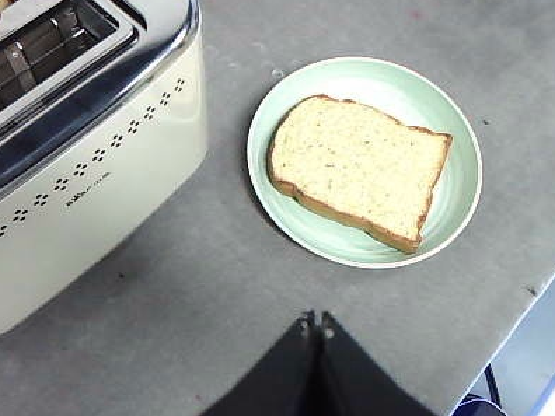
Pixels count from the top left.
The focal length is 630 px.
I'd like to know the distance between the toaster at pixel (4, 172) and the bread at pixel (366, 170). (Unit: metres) About 0.281m.
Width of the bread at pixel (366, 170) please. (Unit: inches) Close to 5.5in.
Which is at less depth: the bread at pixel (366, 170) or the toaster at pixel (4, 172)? Closer: the toaster
